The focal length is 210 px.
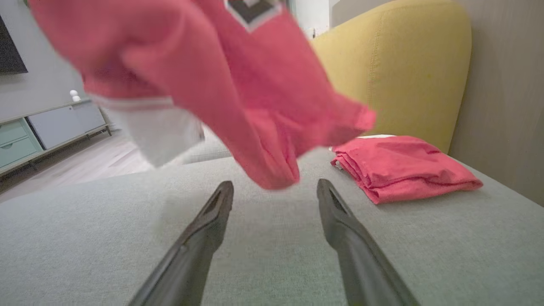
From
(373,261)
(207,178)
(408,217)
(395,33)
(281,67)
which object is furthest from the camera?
(395,33)

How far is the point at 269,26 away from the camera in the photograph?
0.164m

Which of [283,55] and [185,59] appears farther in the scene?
[283,55]

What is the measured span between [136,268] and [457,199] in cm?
39.3

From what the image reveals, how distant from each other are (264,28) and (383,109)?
1.702ft

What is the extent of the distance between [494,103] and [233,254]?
716mm

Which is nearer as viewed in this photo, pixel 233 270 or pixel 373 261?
pixel 373 261

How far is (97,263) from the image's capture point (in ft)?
0.767

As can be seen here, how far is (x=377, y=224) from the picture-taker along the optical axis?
23.9 centimetres

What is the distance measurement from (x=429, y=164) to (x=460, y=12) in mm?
507

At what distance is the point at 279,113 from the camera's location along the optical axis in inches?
6.57

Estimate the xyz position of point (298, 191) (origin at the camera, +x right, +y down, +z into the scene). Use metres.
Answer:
(0.038, 0.032, 0.308)

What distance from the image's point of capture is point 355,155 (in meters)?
0.315

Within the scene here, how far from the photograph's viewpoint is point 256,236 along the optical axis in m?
0.243

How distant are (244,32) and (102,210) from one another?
34.9 centimetres

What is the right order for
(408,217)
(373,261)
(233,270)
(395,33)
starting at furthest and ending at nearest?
(395,33), (408,217), (233,270), (373,261)

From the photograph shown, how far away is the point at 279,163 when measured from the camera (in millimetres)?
155

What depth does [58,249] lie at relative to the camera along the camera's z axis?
26.3 centimetres

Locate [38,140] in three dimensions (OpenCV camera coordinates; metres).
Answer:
(-2.077, -0.260, 1.753)

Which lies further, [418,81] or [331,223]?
[418,81]

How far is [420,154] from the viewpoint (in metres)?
0.320

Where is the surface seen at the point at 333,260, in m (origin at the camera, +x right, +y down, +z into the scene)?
(0.060, 0.090, 0.207)

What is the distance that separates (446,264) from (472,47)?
644 millimetres
